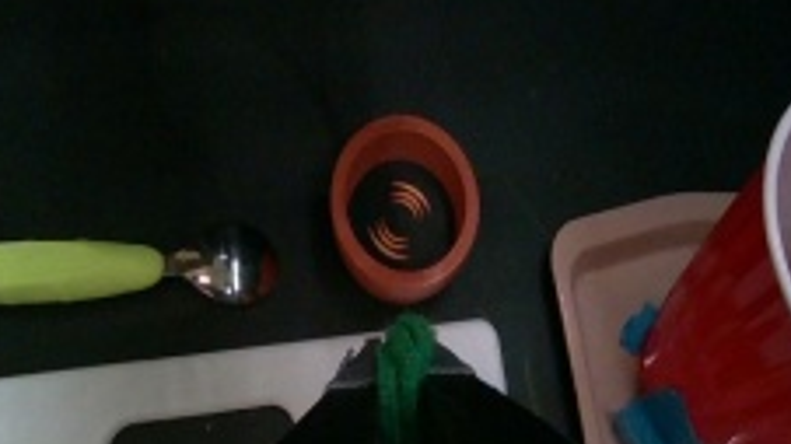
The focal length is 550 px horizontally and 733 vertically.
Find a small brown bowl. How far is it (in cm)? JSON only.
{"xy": [404, 194], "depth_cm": 26.9}
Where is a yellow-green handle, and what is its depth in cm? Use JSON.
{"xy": [8, 270], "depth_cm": 24.0}
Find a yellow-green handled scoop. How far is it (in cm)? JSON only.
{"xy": [236, 263], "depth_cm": 26.0}
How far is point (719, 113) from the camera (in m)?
0.309
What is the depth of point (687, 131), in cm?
30.5
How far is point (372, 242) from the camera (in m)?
0.259
